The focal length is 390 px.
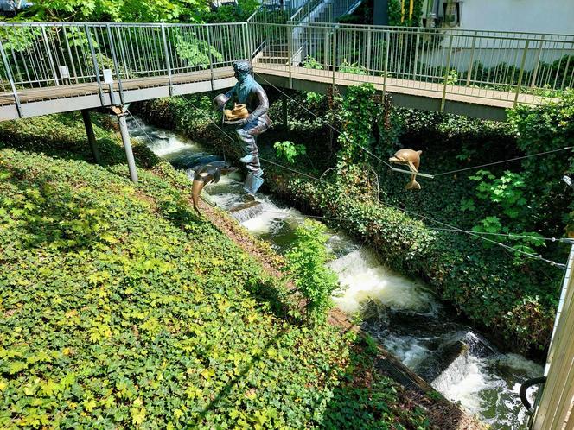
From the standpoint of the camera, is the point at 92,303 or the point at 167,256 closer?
the point at 92,303

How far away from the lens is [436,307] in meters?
9.06

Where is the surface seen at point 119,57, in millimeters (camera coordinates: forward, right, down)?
(12625, -5367, -5062)

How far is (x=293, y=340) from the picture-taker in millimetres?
6723

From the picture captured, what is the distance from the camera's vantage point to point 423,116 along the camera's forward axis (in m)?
11.6

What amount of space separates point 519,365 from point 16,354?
28.0 feet

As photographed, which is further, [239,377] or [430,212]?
[430,212]

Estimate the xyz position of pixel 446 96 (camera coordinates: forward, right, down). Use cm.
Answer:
(945, 383, -285)

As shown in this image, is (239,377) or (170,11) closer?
(239,377)

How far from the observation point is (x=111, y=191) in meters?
9.66

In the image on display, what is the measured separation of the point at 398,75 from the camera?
11070mm

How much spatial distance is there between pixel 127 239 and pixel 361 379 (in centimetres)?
512

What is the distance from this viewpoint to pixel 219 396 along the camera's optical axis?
212 inches

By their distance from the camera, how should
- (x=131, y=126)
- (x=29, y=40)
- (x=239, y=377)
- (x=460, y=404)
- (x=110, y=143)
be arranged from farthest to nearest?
(x=131, y=126) → (x=110, y=143) → (x=29, y=40) → (x=460, y=404) → (x=239, y=377)

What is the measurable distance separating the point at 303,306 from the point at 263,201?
5.88 metres

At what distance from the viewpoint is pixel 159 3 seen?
1252 cm

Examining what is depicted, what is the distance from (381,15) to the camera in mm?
15609

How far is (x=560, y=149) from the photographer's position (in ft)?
26.1

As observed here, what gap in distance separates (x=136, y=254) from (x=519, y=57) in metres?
12.5

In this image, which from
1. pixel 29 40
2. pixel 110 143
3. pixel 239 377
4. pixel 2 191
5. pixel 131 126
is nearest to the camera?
pixel 239 377

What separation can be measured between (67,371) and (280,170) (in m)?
9.11

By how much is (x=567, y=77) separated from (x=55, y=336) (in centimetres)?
1381

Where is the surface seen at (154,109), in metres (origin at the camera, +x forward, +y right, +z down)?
(17.75, -5.99, -4.78)
